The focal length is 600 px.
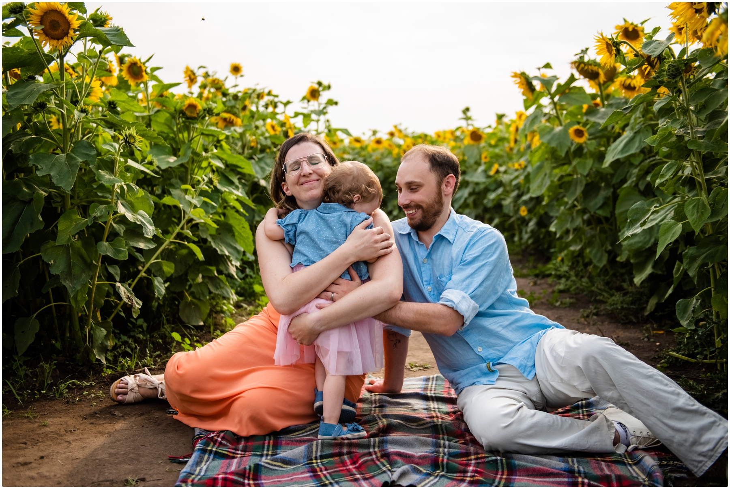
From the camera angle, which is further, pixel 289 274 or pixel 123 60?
pixel 123 60

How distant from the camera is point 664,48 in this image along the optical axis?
250 centimetres

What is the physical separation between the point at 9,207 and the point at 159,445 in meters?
1.34

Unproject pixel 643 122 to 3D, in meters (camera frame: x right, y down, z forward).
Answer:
(1.75, -0.77, 3.80)

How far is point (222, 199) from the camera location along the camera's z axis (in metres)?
4.23

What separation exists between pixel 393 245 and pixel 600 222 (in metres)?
2.92

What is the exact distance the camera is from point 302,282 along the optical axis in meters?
2.53

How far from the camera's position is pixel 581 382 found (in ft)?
7.99

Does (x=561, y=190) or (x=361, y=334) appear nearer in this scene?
(x=361, y=334)

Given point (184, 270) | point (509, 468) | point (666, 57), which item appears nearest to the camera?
point (509, 468)

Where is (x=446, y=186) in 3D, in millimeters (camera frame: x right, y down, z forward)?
(382, -270, 2828)

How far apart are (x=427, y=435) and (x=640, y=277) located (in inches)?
84.0

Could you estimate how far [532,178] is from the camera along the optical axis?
496 cm

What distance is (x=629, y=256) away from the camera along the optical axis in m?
4.43

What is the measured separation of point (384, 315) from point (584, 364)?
2.71ft

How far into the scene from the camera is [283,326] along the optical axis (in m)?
2.65

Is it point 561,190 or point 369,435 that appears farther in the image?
point 561,190

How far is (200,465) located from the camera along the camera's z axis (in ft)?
7.63

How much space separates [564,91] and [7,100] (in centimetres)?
377

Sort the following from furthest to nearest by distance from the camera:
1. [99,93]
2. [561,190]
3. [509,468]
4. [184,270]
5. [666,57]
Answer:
[561,190] → [184,270] → [99,93] → [666,57] → [509,468]

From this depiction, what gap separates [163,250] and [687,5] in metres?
3.07

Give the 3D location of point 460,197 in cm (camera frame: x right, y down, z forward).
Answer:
(124, -61, 783)

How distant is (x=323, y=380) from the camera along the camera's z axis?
2.67 meters
